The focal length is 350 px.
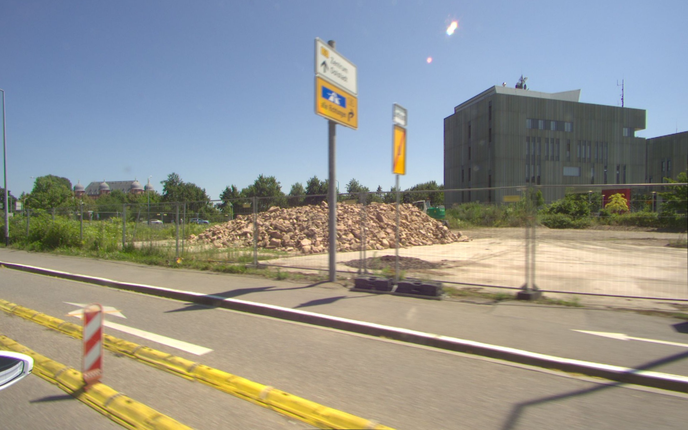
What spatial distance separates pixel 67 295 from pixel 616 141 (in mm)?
92941

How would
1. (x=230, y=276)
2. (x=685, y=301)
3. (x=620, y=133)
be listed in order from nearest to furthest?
(x=685, y=301) → (x=230, y=276) → (x=620, y=133)

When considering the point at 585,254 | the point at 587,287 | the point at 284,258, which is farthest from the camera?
the point at 585,254

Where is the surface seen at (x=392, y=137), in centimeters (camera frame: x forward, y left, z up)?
(654, -89, 150)

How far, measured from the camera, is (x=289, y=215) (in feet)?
64.0

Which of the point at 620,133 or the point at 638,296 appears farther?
the point at 620,133

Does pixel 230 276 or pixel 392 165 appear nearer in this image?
pixel 392 165

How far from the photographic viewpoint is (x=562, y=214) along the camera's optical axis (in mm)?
49209

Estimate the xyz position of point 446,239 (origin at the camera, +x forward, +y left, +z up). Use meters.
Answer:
(20.49, -5.94, -1.02)

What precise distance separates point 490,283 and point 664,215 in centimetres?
4245

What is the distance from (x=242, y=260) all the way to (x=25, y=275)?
6.28m

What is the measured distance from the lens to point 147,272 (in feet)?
33.7

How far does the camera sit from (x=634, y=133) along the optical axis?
74.6 m

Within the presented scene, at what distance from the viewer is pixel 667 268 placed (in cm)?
1060

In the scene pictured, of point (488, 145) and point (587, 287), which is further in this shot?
point (488, 145)

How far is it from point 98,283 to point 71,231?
32.7 feet

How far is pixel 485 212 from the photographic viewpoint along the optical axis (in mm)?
48242

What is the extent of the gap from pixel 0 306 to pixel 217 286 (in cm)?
375

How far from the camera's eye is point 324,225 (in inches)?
681

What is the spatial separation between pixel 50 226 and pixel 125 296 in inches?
560

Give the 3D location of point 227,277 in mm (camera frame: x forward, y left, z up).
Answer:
(9136, 3027, -1385)

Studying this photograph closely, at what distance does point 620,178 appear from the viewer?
73975 millimetres

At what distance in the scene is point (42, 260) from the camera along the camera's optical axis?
42.9 feet
